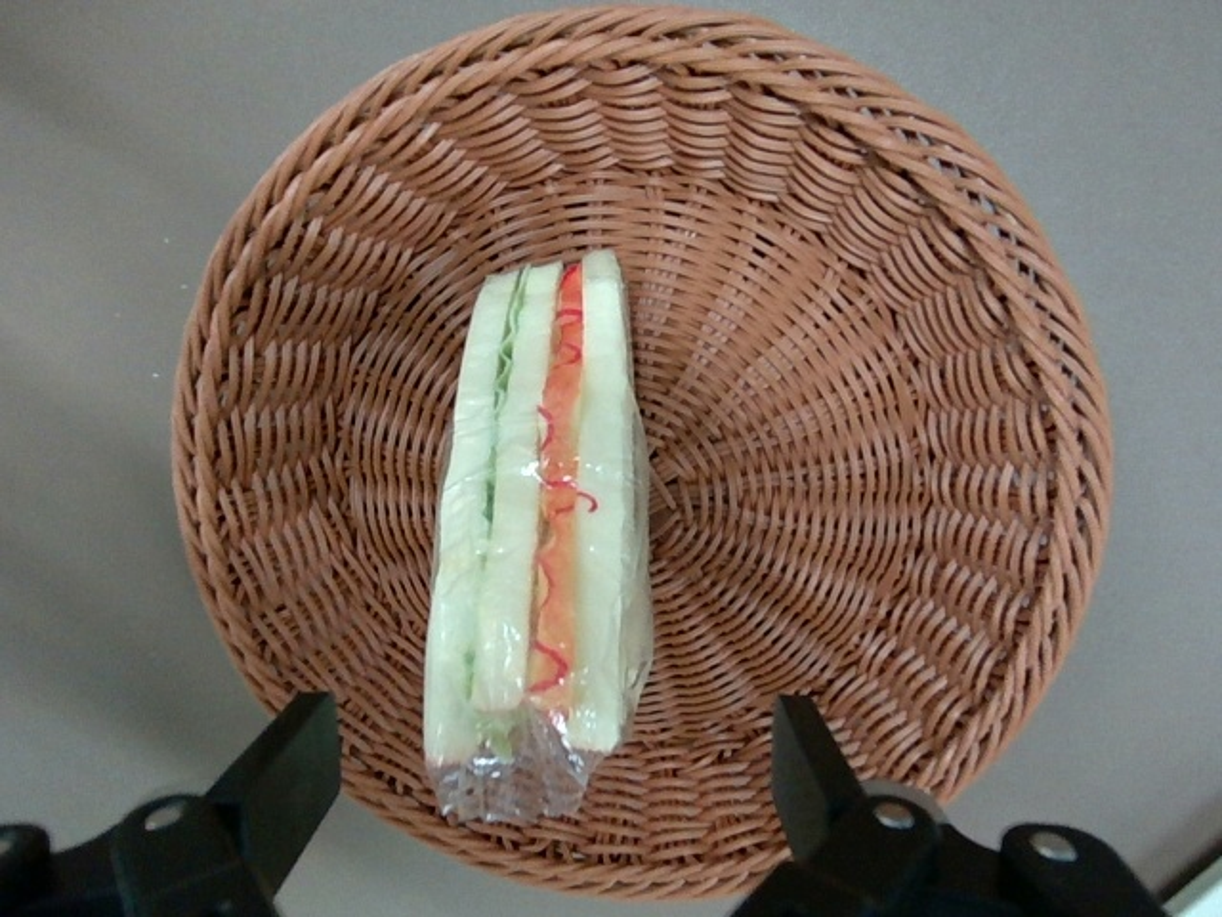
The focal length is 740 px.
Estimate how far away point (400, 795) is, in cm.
27.4
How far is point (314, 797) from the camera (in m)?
0.137
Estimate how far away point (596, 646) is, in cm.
17.8
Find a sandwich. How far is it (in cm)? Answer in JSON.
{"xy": [545, 516], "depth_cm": 19.1}
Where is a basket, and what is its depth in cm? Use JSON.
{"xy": [860, 421], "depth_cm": 25.7}
